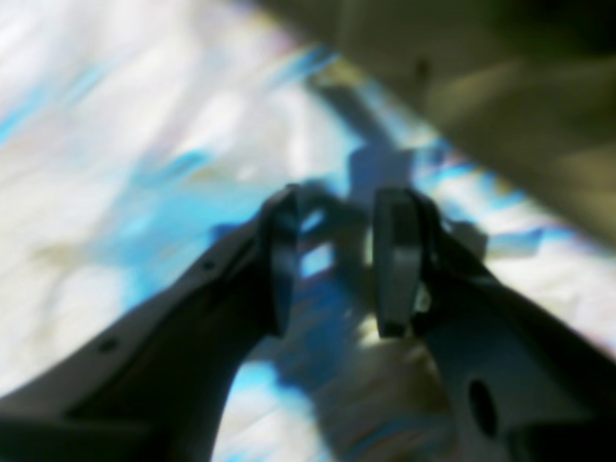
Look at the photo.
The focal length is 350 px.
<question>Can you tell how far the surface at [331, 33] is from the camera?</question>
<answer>~10.8 centimetres</answer>
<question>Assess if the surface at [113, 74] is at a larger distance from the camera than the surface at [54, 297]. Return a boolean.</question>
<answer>false</answer>
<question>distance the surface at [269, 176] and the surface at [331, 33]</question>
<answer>~4.9 centimetres</answer>
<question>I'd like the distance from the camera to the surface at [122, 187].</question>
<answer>~12.6 centimetres</answer>
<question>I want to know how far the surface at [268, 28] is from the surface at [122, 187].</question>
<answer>~7.1 centimetres</answer>
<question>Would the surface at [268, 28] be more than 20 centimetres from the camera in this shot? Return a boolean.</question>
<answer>false</answer>
